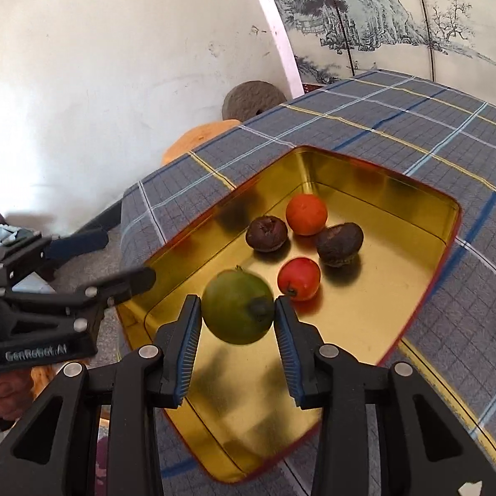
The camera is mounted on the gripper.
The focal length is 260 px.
Question: If a portrait-mode effect kept the foreground crisp and blurred the background, which of the orange fruit at (x=305, y=210) or the green fruit at (x=238, y=302) would end up sharper? Return JSON.
Answer: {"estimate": "the green fruit"}

Question: In top-left-origin pixel coordinates, is the y of the green fruit at (x=238, y=302) minus the y of the orange fruit at (x=305, y=210) negative or positive? Return JSON.
Answer: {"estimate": "positive"}

Question: If y grows downward from the top of the photo, does the orange fruit at (x=305, y=210) have a smaller y than the green fruit at (x=238, y=302)? Return JSON.
Answer: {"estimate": "yes"}

